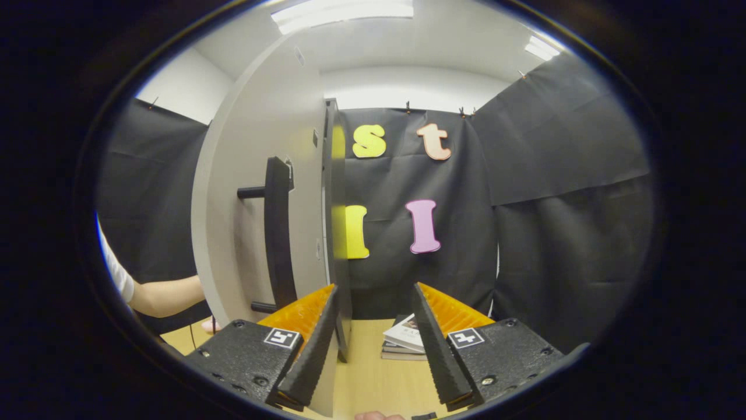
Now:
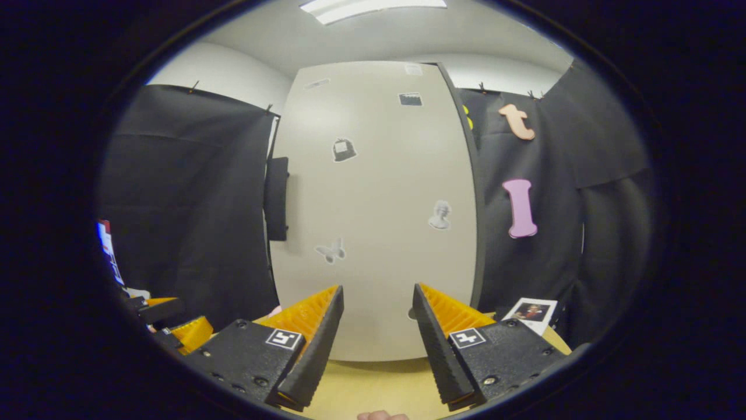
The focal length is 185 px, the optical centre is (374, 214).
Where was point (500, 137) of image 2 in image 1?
[411, 159]
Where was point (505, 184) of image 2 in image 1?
[407, 205]
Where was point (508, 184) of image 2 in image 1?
[411, 204]
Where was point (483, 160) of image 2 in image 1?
[390, 182]
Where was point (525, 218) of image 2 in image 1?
[428, 235]
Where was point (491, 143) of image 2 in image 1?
[401, 165]
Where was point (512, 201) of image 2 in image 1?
[414, 220]
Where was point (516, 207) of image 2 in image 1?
[417, 225]
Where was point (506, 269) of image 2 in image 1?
[410, 280]
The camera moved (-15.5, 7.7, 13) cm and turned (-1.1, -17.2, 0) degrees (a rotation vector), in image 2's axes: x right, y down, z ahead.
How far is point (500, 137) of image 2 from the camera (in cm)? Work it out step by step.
Same point in image 1: (411, 159)
Lens distortion: too large to triangulate
Depth: about 66.1 cm
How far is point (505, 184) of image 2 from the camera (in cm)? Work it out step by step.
Same point in image 1: (407, 205)
Lens distortion: too large to triangulate
Depth: about 64.5 cm
